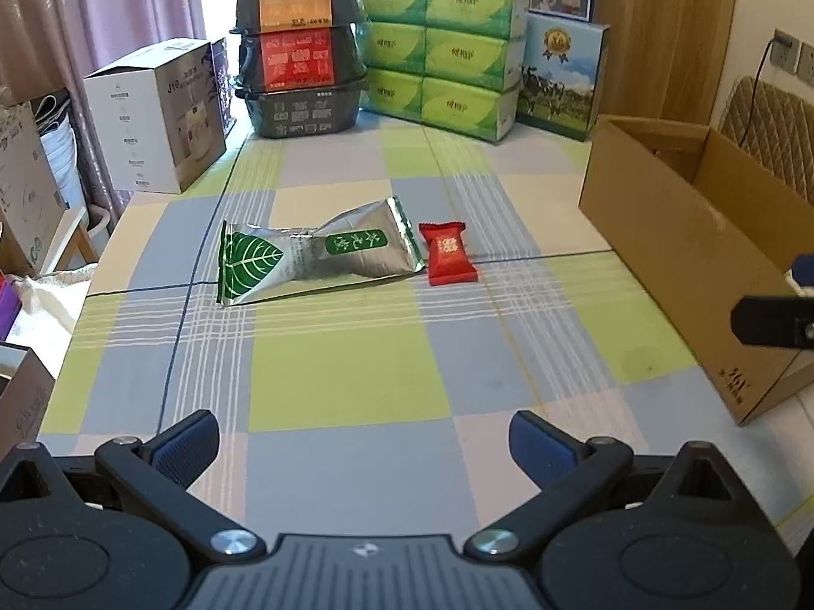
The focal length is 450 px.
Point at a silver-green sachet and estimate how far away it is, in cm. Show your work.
Location: (368, 242)
Edge pixels: (219, 265), (412, 235)
Size in pixels = sqrt((412 - 219)^2 + (265 - 235)^2) = 195 px
Actual size: about 18.8 cm
Distance from the camera = focal length * actual size / size in pixels = 450 * 18.8 / 195 = 43.4 cm
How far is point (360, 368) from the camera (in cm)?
34.5
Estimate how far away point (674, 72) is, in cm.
72.6
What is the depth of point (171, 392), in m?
0.33
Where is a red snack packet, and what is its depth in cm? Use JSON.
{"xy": [448, 264], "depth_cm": 41.5}
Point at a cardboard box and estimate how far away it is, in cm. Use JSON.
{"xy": [156, 107], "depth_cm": 45.7}
